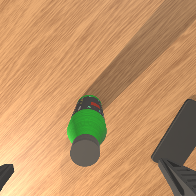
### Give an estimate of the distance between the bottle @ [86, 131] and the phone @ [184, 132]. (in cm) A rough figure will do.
It comes to 25 centimetres.

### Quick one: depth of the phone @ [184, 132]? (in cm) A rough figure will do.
It's roughly 32 centimetres from the lens.

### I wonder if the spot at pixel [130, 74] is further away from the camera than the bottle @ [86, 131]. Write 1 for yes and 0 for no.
1

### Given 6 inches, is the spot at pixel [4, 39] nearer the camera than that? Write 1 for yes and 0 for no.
0

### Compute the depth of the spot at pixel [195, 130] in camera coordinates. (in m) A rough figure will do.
Around 0.32 metres.

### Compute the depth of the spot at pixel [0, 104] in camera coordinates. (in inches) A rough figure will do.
12 inches or so.

